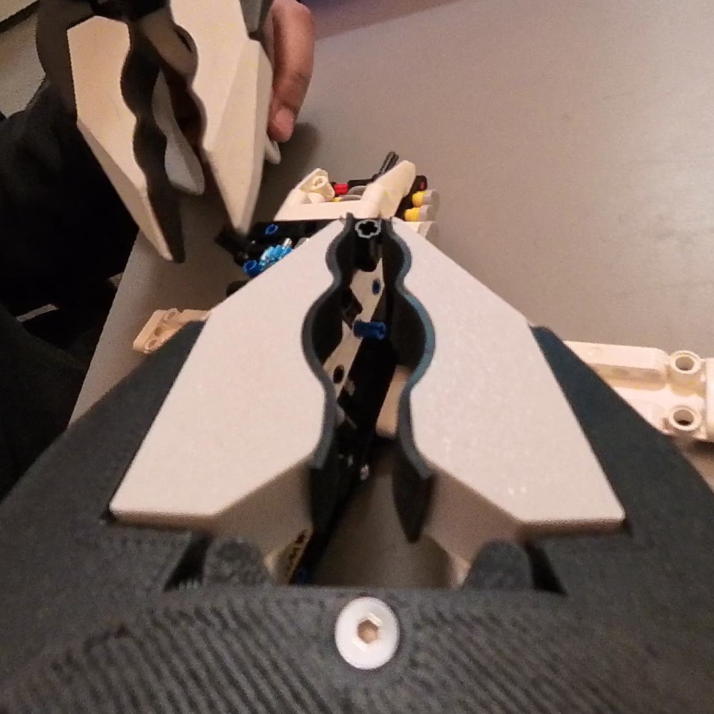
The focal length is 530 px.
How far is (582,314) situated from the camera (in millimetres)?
171

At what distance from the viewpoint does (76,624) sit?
0.198 ft

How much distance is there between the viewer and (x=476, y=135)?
0.729ft

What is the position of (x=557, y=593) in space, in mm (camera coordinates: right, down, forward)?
(22, 25, 63)

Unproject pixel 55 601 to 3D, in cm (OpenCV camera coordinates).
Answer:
(-3.2, 2.4, 6.2)

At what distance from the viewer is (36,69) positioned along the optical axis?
9.563ft

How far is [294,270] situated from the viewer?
0.354ft

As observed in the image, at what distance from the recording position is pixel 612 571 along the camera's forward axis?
63 millimetres

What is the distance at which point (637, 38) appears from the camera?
0.202 metres

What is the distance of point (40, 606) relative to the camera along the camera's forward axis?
0.202 ft

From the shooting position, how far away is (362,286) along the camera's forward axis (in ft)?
0.512
